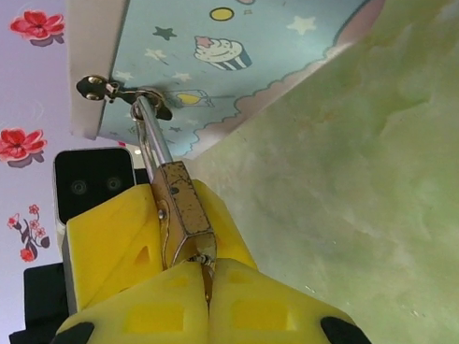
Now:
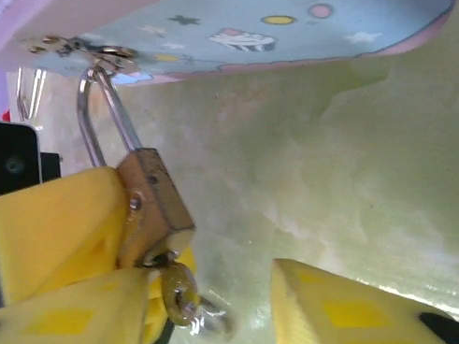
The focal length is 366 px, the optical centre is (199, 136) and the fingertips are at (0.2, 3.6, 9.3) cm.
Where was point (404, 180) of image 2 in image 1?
[454, 185]
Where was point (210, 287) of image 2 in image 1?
[306, 283]
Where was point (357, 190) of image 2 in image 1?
[417, 194]
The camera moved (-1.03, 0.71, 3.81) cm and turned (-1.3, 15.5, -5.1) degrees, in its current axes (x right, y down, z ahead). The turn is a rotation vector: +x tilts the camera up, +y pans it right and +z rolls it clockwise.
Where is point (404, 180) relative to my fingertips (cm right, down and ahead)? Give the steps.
Match in image 1: (454, 185)
Lens distortion: small
Without the rotation = (454, 185) rotated by (1.3, -15.5, 5.1) degrees = (323, 186)
Disparity in x = 323 - 404 = -81 px
Pixels from centre = 323 - 199 = 124 px
Depth = (focal length * move right - pixels from centre * move ahead) / disparity = (366 * (-1.03) - 124 * 3.81) / (-81) = (-376.98 - 472.44) / (-81) = -849.42 / (-81) = 10.5 cm
Right of the camera = (x - centre x) * depth / focal length = (404 - 199) * 10.5 / 366 = 5.9 cm
Down from the camera = (y - centre y) * depth / focal length = (180 - 136) * 10.5 / 366 = 1.3 cm
Offset = (right, down, depth) - fingertips = (5.9, 1.3, 10.5) - (0.2, 3.6, 9.3) = (5.7, -2.3, 1.2) cm
Between the fingers? no
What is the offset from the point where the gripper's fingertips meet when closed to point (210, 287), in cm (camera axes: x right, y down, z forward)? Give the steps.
Match in image 1: (306, 283)
Lens distortion: small
Without the rotation = (306, 283) rotated by (1.3, -15.5, 5.1) degrees = (191, 273)
Disparity in x = 191 - 210 = -19 px
Pixels from centre = 191 - 199 = -8 px
Depth = (focal length * move right - pixels from centre * move ahead) / disparity = (366 * (-1.03) - (-8) * 3.81) / (-19) = (-376.98 - (-30.48)) / (-19) = -346.5 / (-19) = 18.2 cm
Right of the camera = (x - centre x) * depth / focal length = (210 - 199) * 18.2 / 366 = 0.5 cm
Down from the camera = (y - centre y) * depth / focal length = (287 - 136) * 18.2 / 366 = 7.5 cm
Offset = (right, down, depth) - fingertips = (0.5, 7.5, 18.2) - (0.2, 3.6, 9.3) = (0.3, 3.9, 8.9) cm
Between the fingers? no
